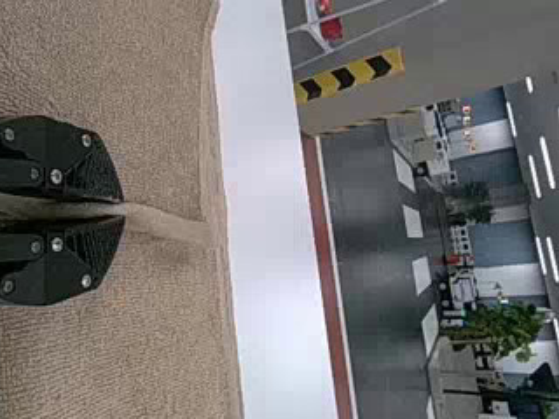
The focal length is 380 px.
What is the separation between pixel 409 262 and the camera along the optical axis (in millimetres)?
6036

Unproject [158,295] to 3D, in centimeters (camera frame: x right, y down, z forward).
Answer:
(-7.6, 5.4, 23.2)

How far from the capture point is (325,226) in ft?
9.77

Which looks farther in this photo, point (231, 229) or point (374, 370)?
point (374, 370)

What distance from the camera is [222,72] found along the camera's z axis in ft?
1.14

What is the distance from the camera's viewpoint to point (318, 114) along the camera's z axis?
251.5 centimetres

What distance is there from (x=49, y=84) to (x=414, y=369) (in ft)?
18.26

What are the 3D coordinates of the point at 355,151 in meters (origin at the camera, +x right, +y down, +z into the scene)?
(0.826, -0.647, 4.266)

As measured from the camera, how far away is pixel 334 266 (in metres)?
3.02

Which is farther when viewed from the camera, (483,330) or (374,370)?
(483,330)

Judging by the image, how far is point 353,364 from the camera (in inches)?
121.09

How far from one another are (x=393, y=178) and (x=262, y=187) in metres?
5.99

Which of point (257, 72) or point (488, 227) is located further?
point (488, 227)

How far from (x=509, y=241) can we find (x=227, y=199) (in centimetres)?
1464.6

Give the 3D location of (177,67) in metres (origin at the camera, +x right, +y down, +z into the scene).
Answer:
(-0.078, -0.108, 0.281)

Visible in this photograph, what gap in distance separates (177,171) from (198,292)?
0.283ft

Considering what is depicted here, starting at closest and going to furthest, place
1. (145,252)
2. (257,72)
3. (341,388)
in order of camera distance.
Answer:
(145,252)
(257,72)
(341,388)

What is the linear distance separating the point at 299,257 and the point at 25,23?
0.33m

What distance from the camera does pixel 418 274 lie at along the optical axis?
660.8cm

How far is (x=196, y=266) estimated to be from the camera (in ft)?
0.87

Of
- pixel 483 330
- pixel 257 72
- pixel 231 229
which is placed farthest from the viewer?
pixel 483 330

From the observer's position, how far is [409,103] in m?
2.53

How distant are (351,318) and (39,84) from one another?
10.668 ft
